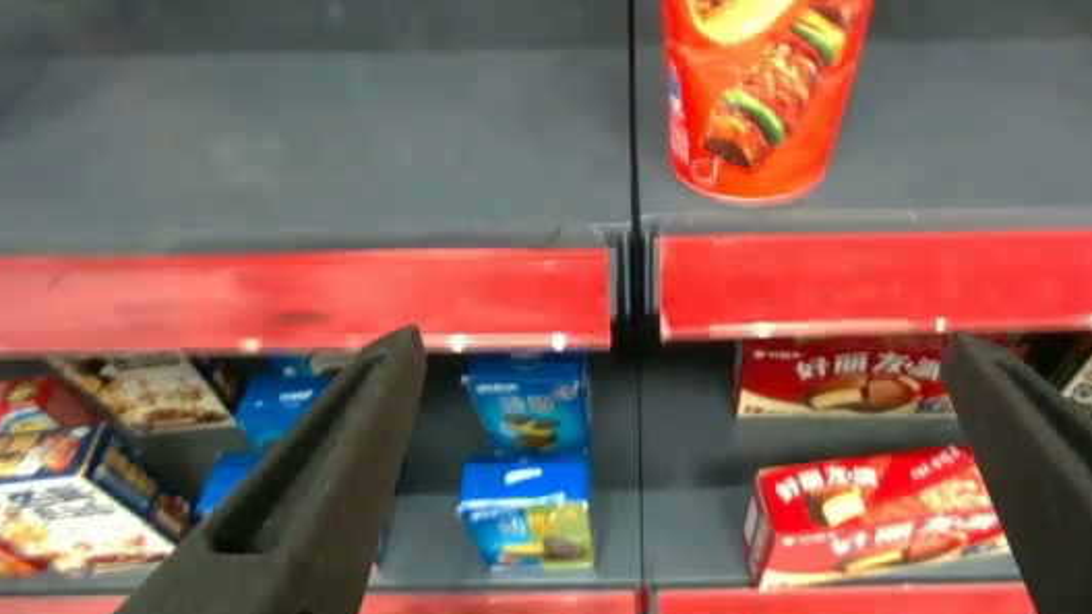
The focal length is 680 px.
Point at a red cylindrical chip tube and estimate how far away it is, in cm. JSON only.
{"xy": [764, 94], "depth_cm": 23.8}
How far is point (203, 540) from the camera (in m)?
0.08
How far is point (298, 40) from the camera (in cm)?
35.8
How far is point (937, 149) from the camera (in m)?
0.29
